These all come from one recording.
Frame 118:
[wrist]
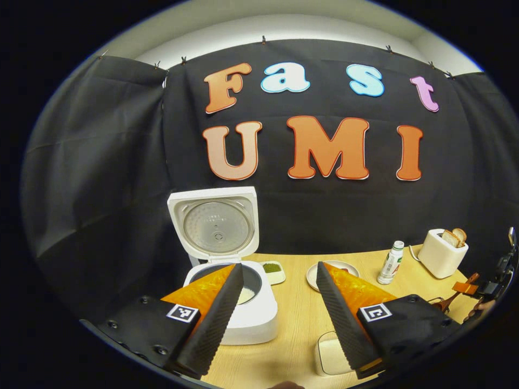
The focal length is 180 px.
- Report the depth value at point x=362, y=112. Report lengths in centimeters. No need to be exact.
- 56 cm
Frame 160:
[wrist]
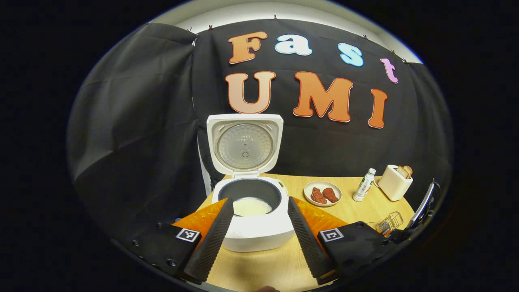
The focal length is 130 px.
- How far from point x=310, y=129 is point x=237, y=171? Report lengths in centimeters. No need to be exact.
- 50 cm
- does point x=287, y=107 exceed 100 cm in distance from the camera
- no
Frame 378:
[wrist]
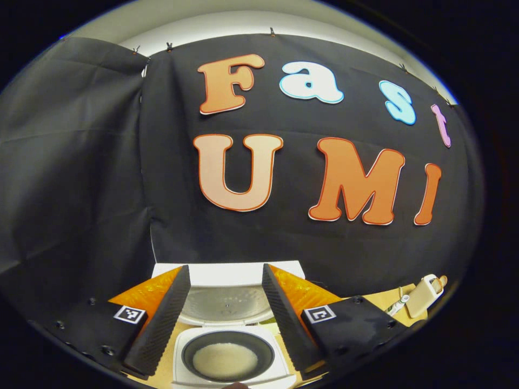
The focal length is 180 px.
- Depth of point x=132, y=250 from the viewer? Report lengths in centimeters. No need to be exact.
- 60 cm
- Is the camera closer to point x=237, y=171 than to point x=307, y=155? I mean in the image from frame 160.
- yes
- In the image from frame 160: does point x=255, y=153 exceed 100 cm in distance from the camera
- no
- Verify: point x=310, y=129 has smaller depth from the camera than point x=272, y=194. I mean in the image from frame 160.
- no
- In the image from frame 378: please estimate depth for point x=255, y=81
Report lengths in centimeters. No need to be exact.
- 52 cm
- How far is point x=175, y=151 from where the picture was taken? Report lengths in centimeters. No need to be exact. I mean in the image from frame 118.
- 94 cm
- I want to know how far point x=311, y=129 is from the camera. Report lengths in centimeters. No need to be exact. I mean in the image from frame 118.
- 66 cm
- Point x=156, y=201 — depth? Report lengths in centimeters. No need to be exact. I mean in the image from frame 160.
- 53 cm
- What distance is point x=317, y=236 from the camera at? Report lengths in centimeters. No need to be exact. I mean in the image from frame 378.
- 58 cm
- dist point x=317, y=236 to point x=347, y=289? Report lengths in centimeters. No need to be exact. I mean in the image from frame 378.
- 35 cm
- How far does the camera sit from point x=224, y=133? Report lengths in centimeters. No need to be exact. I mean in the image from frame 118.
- 81 cm
